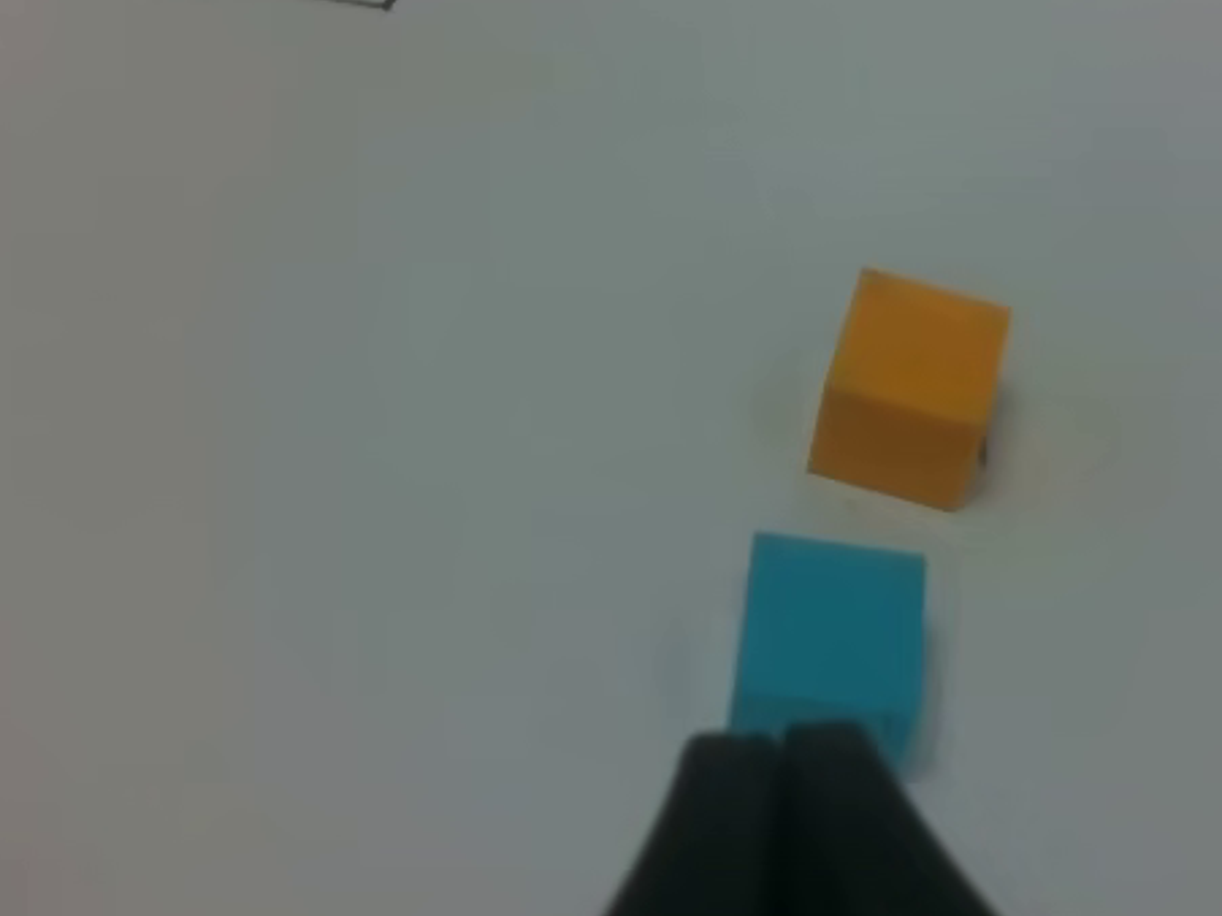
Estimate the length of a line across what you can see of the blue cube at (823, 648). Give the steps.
True size ≈ 4.0 cm
Edges: (743, 637), (925, 662)
Size in pixels = √((925 - 743)² + (662 - 637)²) = 184 px
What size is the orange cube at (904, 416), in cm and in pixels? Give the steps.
True size ≈ 5.3 cm
Edges: (883, 493), (940, 292)
Size in pixels = √((940 - 883)² + (493 - 292)²) = 209 px
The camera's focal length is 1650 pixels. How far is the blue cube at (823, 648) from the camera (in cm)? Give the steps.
Depth = focal length · true size / size in pixels = 1650 · 4.0 / 184 = 35.9 cm
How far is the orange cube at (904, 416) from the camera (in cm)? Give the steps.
Depth = focal length · true size / size in pixels = 1650 · 5.3 / 209 = 41.8 cm
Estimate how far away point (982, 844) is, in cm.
37.2
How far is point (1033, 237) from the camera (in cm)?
48.8
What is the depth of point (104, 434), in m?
0.418
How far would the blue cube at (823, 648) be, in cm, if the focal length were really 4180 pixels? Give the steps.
Depth = focal length · true size / size in pixels = 4180 · 4.0 / 184 = 90.9 cm
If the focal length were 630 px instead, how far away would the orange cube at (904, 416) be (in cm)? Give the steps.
Depth = focal length · true size / size in pixels = 630 · 5.3 / 209 = 16.0 cm
